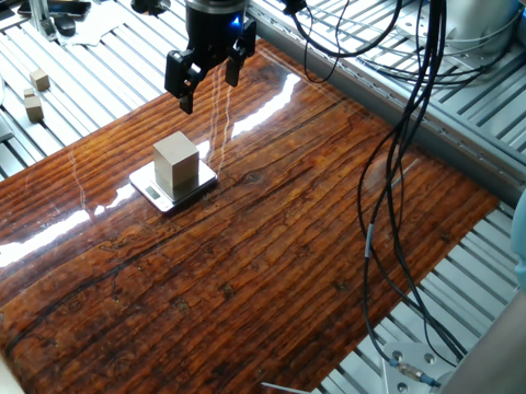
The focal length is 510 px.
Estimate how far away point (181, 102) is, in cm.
70.4
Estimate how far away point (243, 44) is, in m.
0.73
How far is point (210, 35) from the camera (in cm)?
62.1
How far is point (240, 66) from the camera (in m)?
0.73
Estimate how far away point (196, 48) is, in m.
0.64
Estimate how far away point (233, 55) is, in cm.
69.1
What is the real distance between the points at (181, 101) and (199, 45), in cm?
8.9
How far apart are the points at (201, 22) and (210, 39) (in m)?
0.03
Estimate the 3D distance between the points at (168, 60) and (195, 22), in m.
0.06
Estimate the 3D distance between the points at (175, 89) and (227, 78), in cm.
12.7
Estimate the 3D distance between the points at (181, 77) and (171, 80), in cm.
2.7
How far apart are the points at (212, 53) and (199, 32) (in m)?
0.04
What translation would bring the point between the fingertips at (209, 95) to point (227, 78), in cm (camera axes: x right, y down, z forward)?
2.7, -3.0, 1.7
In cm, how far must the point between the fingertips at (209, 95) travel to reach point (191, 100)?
5.3
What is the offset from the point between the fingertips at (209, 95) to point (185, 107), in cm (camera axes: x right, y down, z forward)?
-3.5, 2.4, -3.4
